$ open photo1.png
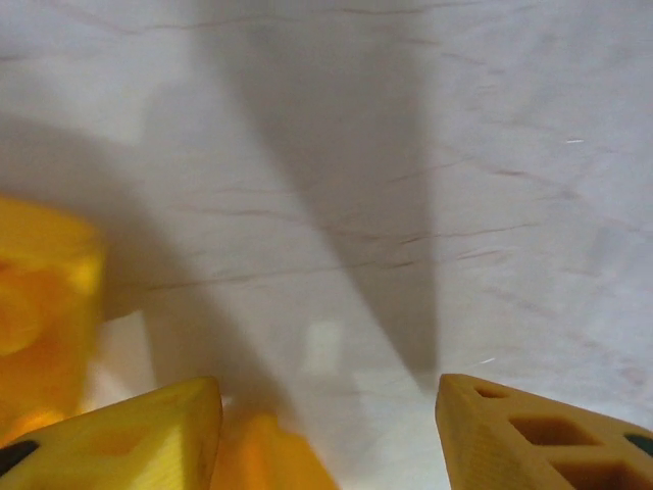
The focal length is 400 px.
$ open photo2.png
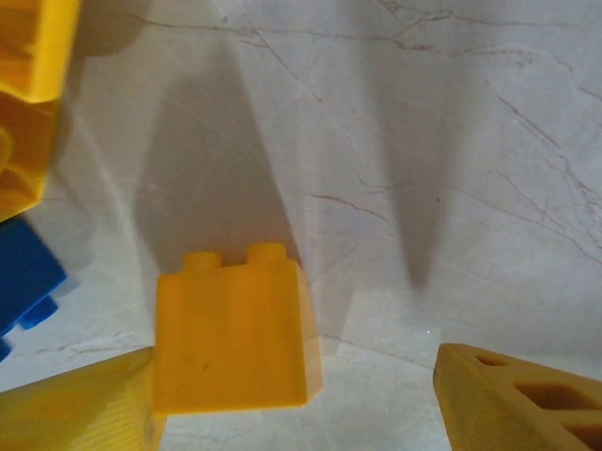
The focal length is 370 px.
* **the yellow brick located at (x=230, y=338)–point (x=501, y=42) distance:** 3 in
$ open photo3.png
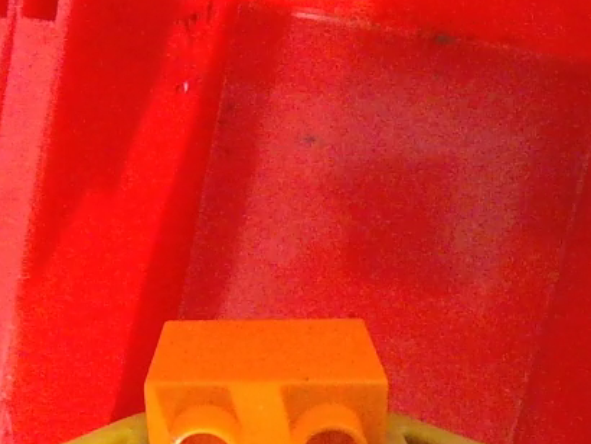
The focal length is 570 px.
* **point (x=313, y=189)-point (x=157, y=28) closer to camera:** point (x=157, y=28)
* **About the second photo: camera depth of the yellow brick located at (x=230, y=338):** 3 in
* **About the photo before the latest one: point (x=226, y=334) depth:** 3 in
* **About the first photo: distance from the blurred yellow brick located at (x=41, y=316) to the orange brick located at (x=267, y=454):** 2 in
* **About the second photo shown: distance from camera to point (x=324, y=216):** 3 in
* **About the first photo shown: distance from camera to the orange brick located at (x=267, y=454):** 4 in
